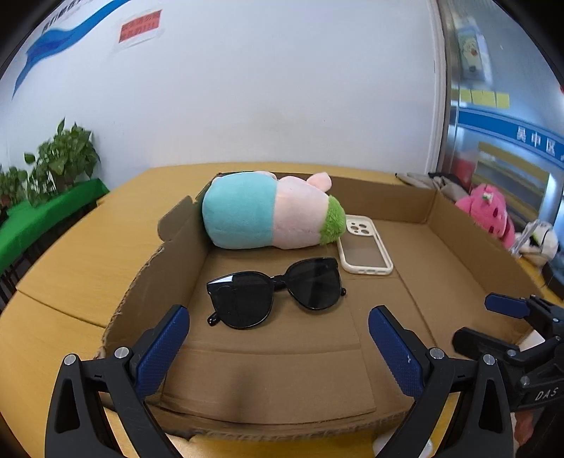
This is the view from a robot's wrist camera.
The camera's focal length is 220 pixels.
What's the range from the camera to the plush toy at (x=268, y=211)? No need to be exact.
The depth is 0.24m.
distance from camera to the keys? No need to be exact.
I can't tell, because I don't see any keys.
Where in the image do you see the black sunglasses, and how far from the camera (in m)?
(x=244, y=299), 0.19m
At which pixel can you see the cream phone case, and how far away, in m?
(x=362, y=246), 0.31m
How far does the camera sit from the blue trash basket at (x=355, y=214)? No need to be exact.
This photo doesn't show any blue trash basket.
